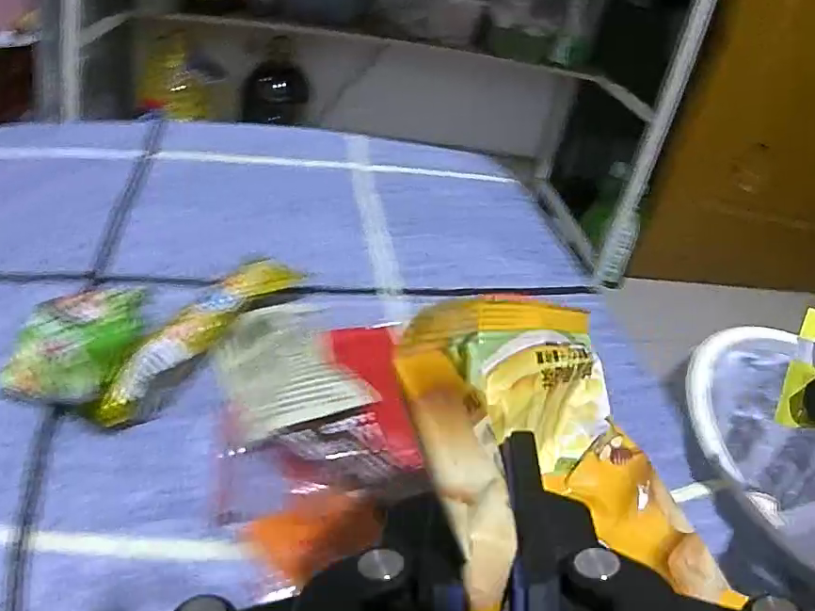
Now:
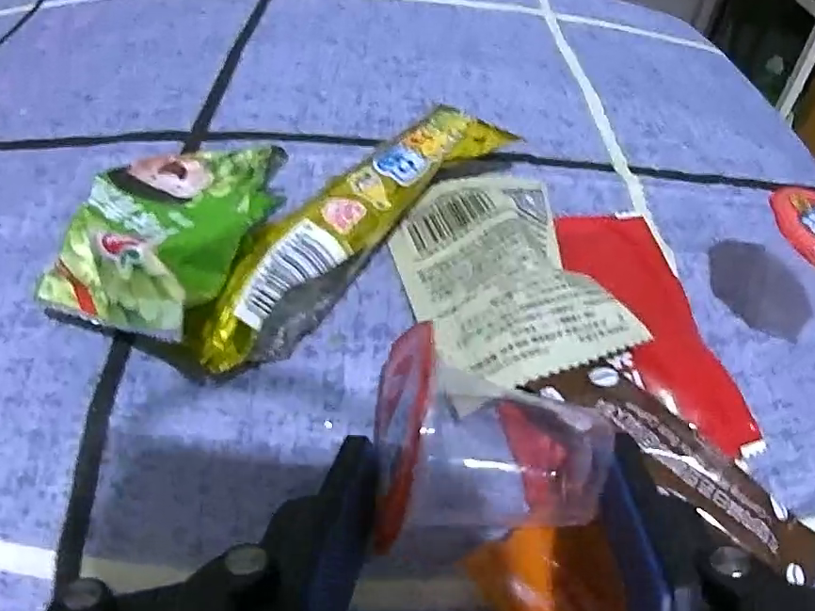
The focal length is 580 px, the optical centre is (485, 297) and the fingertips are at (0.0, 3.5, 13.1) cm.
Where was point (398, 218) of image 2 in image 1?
[226, 332]
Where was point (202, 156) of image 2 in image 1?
[100, 294]
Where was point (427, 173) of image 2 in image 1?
[243, 304]
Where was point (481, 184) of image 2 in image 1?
[278, 310]
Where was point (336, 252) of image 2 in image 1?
[187, 353]
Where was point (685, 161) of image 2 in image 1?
[448, 280]
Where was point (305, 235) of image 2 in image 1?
[167, 343]
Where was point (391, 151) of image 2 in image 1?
[219, 291]
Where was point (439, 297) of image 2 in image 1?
[244, 381]
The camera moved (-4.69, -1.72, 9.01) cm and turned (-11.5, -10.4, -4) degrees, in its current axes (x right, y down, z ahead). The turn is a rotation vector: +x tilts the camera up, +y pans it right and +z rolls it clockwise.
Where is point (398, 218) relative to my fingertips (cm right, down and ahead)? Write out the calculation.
In image 1: (226, 332)
Lens distortion: too large to triangulate
Depth ≈ 17.8 cm
Right of the camera = (x − centre x) × depth ÷ focal length = (398 − 485) × 17.8 ÷ 580 = -2.7 cm
Down from the camera = (y − centre y) × depth ÷ focal length = (218 − 297) × 17.8 ÷ 580 = -2.4 cm
Offset = (right, down, depth) − fingertips = (-2.7, -2.4, 17.8) − (0.0, 3.5, 13.1) = (-2.7, -5.9, 4.7) cm
If I closed now, would that point be between the fingertips? no
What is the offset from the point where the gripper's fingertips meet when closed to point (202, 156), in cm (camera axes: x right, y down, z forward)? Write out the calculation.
In image 1: (100, 294)
Lens distortion: too large to triangulate
Depth ≈ 15.6 cm
Right of the camera ≈ -8.5 cm
Down from the camera ≈ -4.2 cm
Offset = (right, down, depth) − fingertips = (-8.5, -4.2, 15.6) − (0.0, 3.5, 13.1) = (-8.5, -7.7, 2.5) cm
If I closed now, would that point be between the fingertips? no
